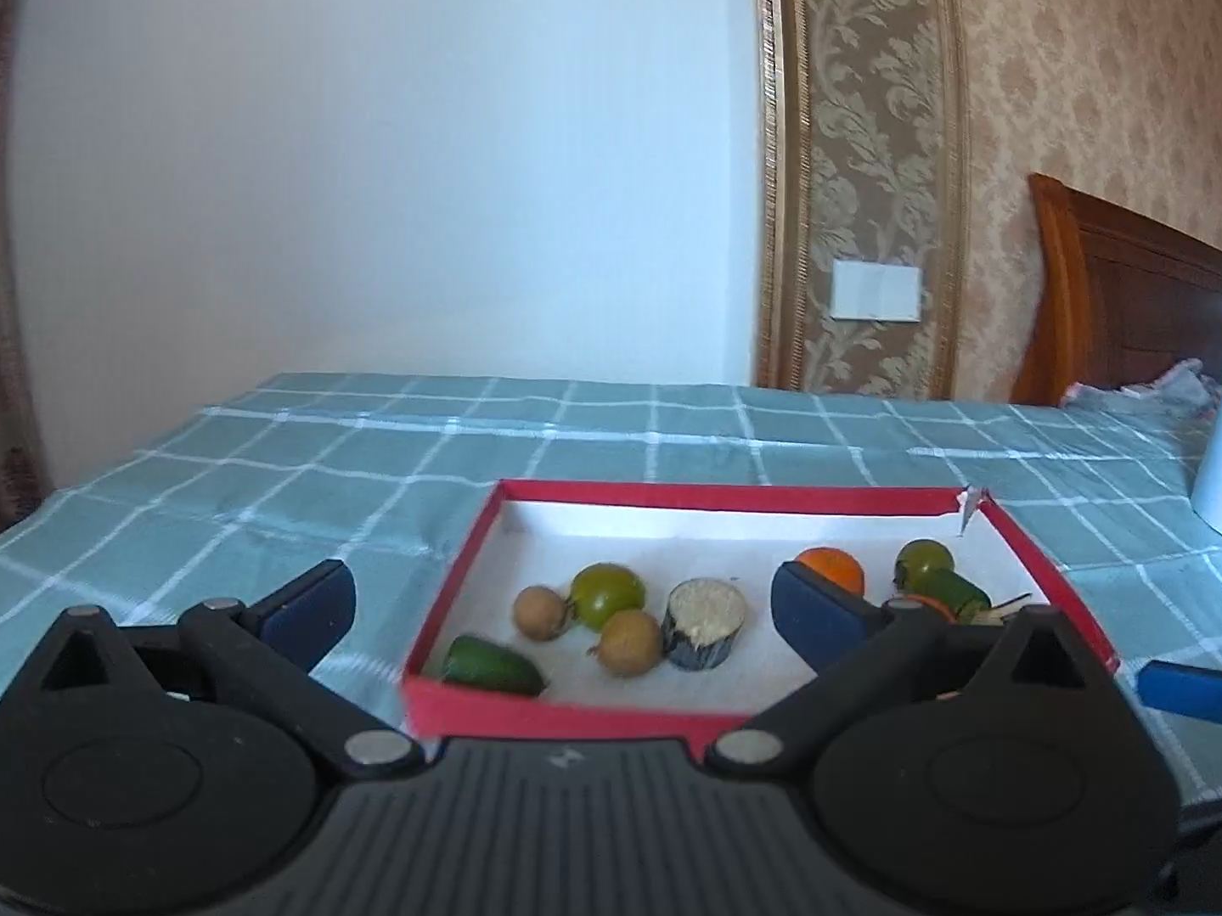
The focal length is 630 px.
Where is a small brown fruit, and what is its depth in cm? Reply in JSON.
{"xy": [537, 611], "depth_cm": 27.7}
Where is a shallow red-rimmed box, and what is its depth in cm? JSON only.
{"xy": [678, 531], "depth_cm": 37.3}
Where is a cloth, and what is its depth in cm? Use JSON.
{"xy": [376, 474], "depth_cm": 46.6}
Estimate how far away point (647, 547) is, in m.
0.364
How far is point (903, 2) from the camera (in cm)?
75.2
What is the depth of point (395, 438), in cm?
53.8
